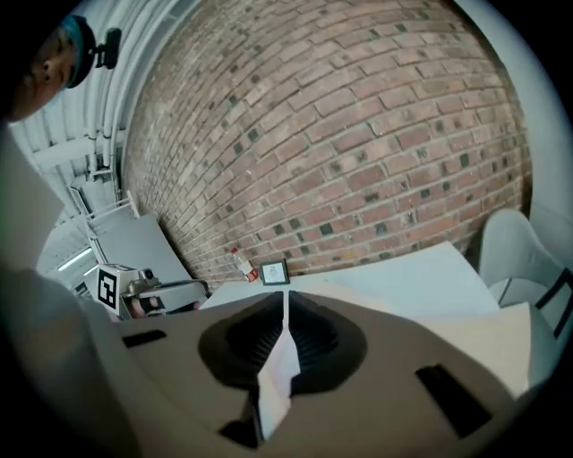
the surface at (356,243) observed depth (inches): 17.7
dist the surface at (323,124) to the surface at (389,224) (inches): 14.8
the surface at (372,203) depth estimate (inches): 15.0
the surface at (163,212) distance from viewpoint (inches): 34.8
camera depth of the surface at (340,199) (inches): 16.2
